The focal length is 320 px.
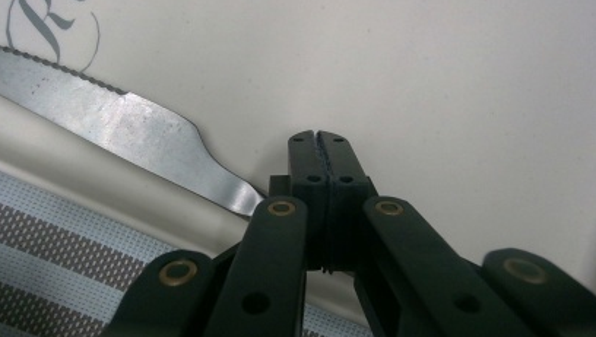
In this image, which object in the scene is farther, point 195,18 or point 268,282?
point 195,18

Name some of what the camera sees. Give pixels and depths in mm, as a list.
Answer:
- knife (121, 123): 104 mm

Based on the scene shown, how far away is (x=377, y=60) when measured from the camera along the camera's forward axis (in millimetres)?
116

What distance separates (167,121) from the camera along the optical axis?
106 mm

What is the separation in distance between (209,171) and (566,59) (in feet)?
0.467

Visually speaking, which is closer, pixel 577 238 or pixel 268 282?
pixel 268 282

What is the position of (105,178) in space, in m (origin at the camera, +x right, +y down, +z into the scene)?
(-0.062, 0.003, 0.102)

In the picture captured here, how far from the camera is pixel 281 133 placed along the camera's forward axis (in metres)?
0.110

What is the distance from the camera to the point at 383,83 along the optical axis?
0.379 ft

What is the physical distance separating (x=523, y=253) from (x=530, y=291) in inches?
0.43

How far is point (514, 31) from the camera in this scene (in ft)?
0.404

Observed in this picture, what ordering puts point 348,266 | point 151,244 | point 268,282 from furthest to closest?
1. point 151,244
2. point 348,266
3. point 268,282

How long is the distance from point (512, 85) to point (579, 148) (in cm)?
3.6

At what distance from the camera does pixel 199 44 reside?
0.359ft

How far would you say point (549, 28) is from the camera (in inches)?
4.92

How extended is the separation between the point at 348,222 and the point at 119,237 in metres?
0.077

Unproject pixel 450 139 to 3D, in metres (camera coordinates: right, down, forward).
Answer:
(0.056, -0.011, 0.117)

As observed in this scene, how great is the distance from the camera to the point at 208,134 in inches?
4.23
